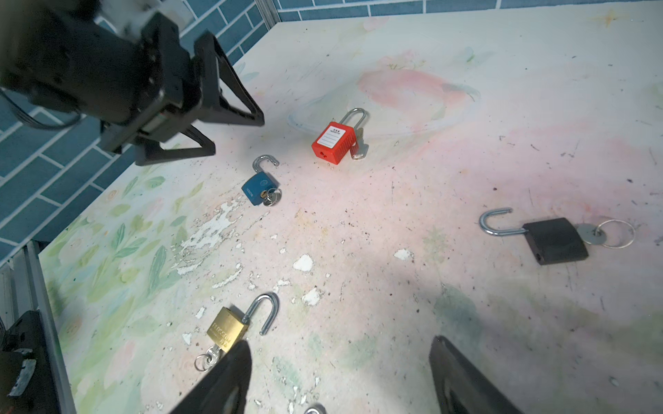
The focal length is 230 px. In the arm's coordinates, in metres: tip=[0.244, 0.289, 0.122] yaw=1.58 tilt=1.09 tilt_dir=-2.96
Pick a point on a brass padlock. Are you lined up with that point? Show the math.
Brass padlock: pixel (226, 328)
Spot straight below the gripper: (379, 366)
Offset right in the image ≈ -0.144 m
Offset up in the image ≈ 0.033 m
Image right, in the arm's axes = (cos(yaw), sin(yaw)) = (cos(1.58), sin(1.58)) = (-0.009, 1.000)
Image up, in the arm's axes = (-sin(yaw), cos(yaw)) = (-1.000, -0.009)
Move = offset right · image right + offset up · image up = -0.144 · (-0.009, 1.000) + 0.033 · (-1.000, -0.009) = (-0.032, -0.144) m
Goal = tip + move = (0.244, 0.289) + (-0.032, -0.144) = (0.212, 0.145) m
Length of the move = √((-0.032)² + (-0.144)²) = 0.148 m
Lined up (within 0.02 m)? 0.148 ≥ 0.02, so no
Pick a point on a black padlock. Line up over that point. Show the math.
Black padlock: pixel (554, 240)
Spot straight below the gripper: (379, 366)
Offset right in the image ≈ 0.143 m
Offset up in the image ≈ 0.074 m
Image right, in the arm's axes = (cos(yaw), sin(yaw)) = (cos(1.58), sin(1.58)) = (-0.009, 1.000)
Image up, in the arm's axes = (-sin(yaw), cos(yaw)) = (-1.000, -0.009)
Move = offset right · image right + offset up · image up = 0.143 · (-0.009, 1.000) + 0.074 · (-1.000, -0.009) = (-0.075, 0.142) m
Goal = tip + move = (0.244, 0.289) + (-0.075, 0.142) = (0.169, 0.431) m
Length of the move = √((-0.075)² + 0.142²) = 0.161 m
Lined up already (within 0.02 m)? 0.161 ≥ 0.02, so no
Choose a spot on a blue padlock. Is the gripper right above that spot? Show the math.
Blue padlock: pixel (256, 189)
Spot straight below the gripper: (379, 366)
Offset right in the image ≈ -0.135 m
Offset up in the image ≈ 0.186 m
Image right, in the arm's axes = (cos(yaw), sin(yaw)) = (cos(1.58), sin(1.58)) = (-0.009, 1.000)
Image up, in the arm's axes = (-sin(yaw), cos(yaw)) = (-1.000, -0.009)
Move = offset right · image right + offset up · image up = -0.135 · (-0.009, 1.000) + 0.186 · (-1.000, -0.009) = (-0.185, -0.137) m
Goal = tip + move = (0.244, 0.289) + (-0.185, -0.137) = (0.059, 0.152) m
Length of the move = √((-0.185)² + (-0.137)²) = 0.230 m
Lined up (within 0.02 m)? 0.230 ≥ 0.02, so no
